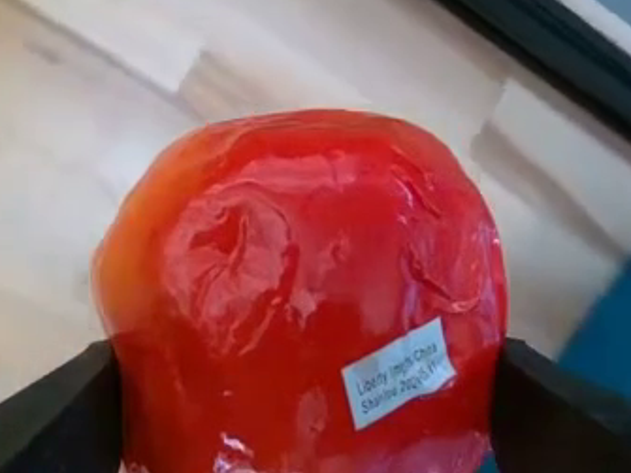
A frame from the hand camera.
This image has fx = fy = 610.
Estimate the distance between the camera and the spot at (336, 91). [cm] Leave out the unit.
26
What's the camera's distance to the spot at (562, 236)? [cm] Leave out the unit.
28
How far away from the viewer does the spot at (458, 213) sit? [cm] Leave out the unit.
10
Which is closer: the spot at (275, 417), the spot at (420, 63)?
spot at (275, 417)
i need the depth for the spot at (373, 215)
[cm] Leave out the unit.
9
